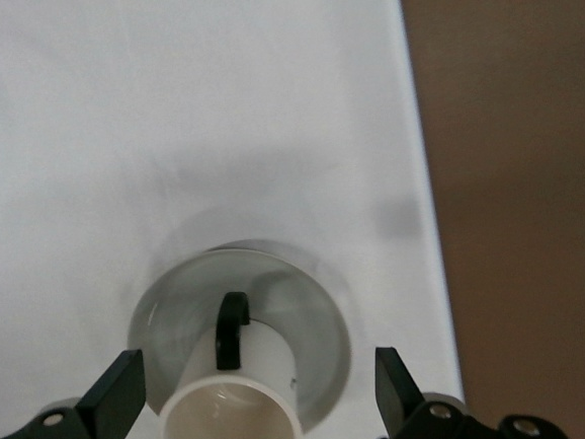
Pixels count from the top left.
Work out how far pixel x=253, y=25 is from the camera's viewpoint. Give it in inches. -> 10.8 inches
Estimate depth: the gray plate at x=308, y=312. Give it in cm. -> 32.0 centimetres
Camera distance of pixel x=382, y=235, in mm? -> 309 millimetres
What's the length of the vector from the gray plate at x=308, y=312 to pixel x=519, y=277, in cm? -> 17.2 centimetres
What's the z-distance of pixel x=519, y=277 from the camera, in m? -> 0.316 metres
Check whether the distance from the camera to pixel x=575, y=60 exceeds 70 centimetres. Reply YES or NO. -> NO
